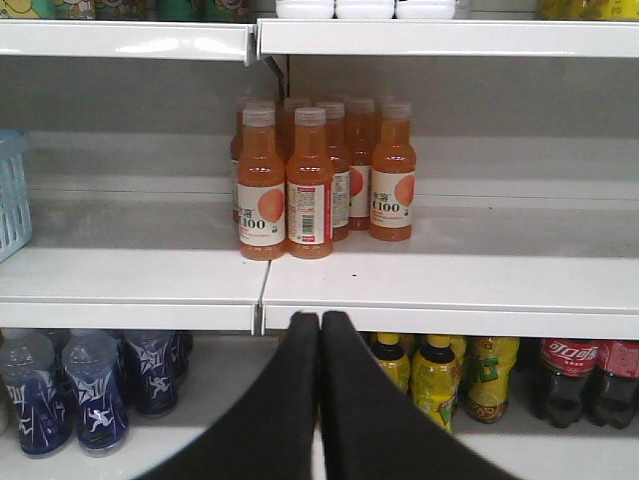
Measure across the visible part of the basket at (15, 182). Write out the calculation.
Actual span: about 16.0 cm
Edge pixels: (15, 131), (15, 251)
Apparent span = 251 - 131 = 120 px
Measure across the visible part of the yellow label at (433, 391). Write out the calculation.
Actual span: about 5.7 cm
Edge pixels: (411, 388), (454, 395)
Apparent span = sqrt((454 - 411)^2 + (395 - 388)^2) = 44 px
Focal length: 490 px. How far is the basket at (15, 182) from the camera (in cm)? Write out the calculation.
Depth = focal length * actual span / apparent span = 490 * 16.0 / 120 = 65.3 cm
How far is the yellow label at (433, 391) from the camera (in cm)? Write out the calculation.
Depth = focal length * actual span / apparent span = 490 * 5.7 / 44 = 63.5 cm
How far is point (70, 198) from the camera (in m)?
0.881
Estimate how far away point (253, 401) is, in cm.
7.8
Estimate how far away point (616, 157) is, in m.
0.843
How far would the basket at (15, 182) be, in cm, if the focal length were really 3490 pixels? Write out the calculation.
Depth = focal length * actual span / apparent span = 3490 * 16.0 / 120 = 465.3 cm
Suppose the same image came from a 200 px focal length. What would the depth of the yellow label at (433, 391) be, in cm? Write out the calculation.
Depth = focal length * actual span / apparent span = 200 * 5.7 / 44 = 25.9 cm
